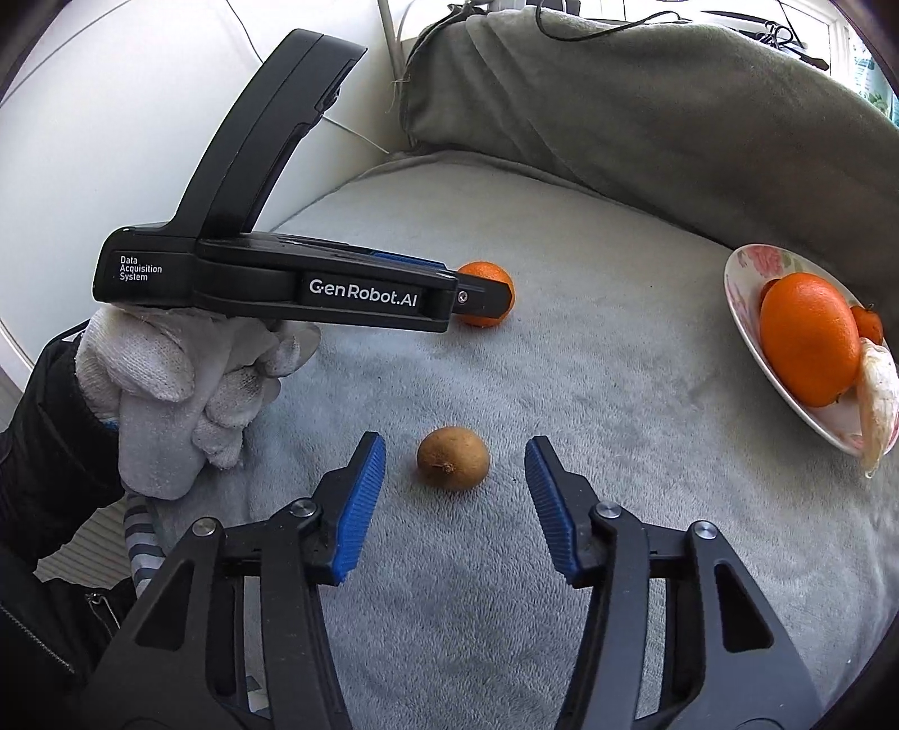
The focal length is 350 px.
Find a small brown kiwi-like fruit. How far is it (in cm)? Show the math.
Pixel: (453, 458)
Opposite edges: (416, 458), (490, 458)
Size in pixels = 490 - 416 = 74 px
Physical size ~ 2.8 cm
Depth = focal length * physical size / size in pixels = 350 * 2.8 / 74 = 13.2 cm
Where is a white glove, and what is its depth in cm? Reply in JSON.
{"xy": [169, 382], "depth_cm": 9.4}
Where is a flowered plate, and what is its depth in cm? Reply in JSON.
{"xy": [742, 264], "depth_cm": 16.6}
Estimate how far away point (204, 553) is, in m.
0.053
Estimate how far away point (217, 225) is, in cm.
8.2
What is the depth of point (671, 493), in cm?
11.7
